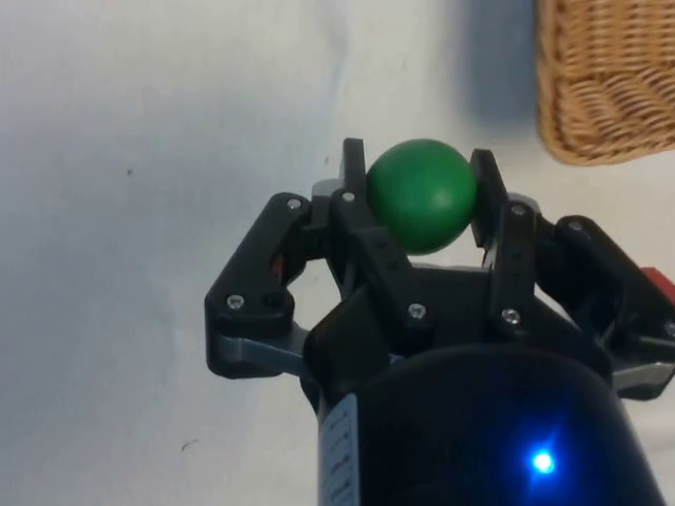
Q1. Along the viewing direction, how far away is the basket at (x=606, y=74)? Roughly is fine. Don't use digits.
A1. Thirty-eight centimetres

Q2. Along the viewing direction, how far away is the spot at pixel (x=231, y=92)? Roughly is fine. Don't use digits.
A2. Thirty-six centimetres

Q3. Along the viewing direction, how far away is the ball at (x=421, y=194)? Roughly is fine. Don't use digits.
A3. Nineteen centimetres

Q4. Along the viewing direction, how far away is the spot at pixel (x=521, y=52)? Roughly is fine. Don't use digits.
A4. Thirty-eight centimetres

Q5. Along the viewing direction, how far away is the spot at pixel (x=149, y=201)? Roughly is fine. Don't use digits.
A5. Thirty-eight centimetres

